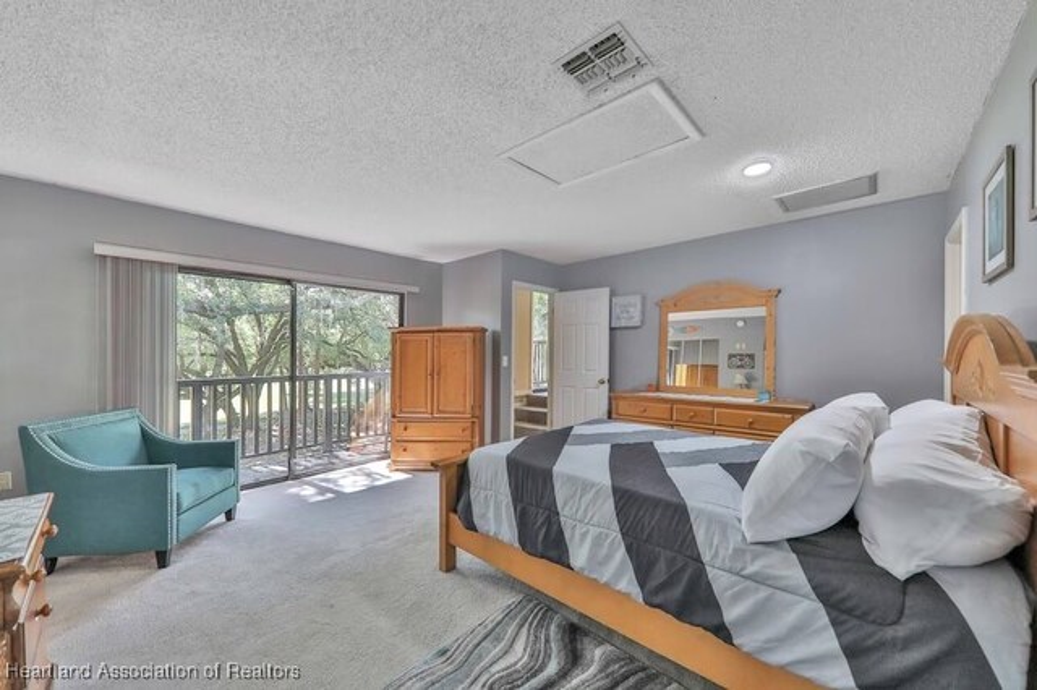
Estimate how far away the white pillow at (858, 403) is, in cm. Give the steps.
Endpoints: (834, 399), (885, 430)
True size ~ 24.4 cm
Apparent size = sqrt((885 - 834)**2 + (430 - 399)**2) = 60 px
Focal length ~ 410 px
Distance from the camera = focal length * true size / apparent size = 410 * 24.4 / 60 = 166.7 cm
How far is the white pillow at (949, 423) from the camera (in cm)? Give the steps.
Endpoints: (890, 415), (993, 451)
True size ~ 35.9 cm
Apparent size = sqrt((993 - 890)**2 + (451 - 415)**2) = 109 px
Distance from the camera = focal length * true size / apparent size = 410 * 35.9 / 109 = 135.0 cm
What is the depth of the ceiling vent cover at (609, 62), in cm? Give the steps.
Endpoints: (571, 80), (635, 41)
True size ~ 28.4 cm
Apparent size = sqrt((635 - 571)**2 + (80 - 41)**2) = 75 px
Distance from the camera = focal length * true size / apparent size = 410 * 28.4 / 75 = 155.3 cm
